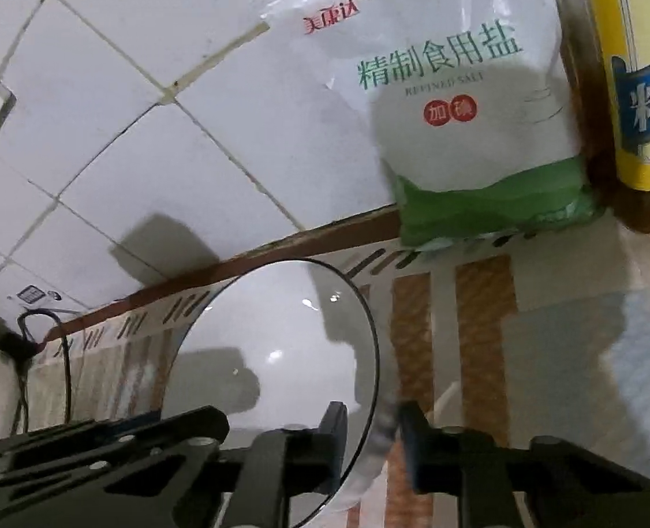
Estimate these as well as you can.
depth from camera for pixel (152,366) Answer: 12.4 inches
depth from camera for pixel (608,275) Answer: 6.2 inches
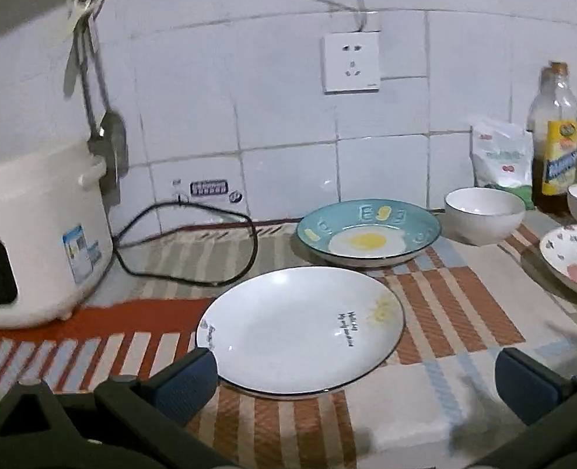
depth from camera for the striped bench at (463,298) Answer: 18.3 inches
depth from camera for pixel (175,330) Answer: 18.7 inches
